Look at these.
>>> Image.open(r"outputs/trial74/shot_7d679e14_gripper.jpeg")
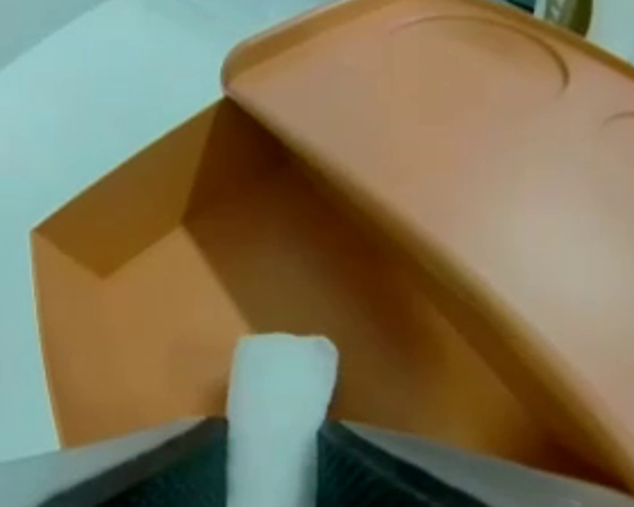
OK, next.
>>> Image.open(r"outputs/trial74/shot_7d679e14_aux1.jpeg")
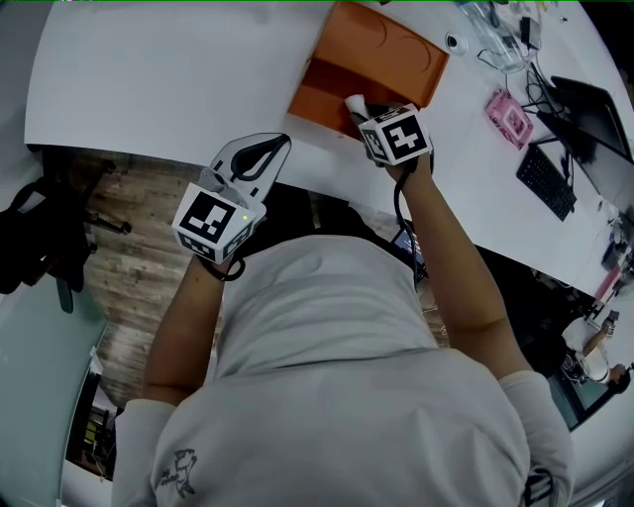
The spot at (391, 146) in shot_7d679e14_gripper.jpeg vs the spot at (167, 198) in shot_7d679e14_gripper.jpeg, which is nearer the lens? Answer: spot at (391, 146) in shot_7d679e14_gripper.jpeg
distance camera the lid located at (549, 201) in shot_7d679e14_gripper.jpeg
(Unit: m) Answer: 0.097
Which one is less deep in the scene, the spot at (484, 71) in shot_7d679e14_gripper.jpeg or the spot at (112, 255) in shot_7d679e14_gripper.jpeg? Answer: spot at (484, 71) in shot_7d679e14_gripper.jpeg
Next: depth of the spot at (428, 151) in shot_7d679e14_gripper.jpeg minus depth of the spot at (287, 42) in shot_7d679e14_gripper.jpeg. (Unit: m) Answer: -0.035
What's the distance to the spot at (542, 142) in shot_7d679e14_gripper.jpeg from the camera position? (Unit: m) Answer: 0.107
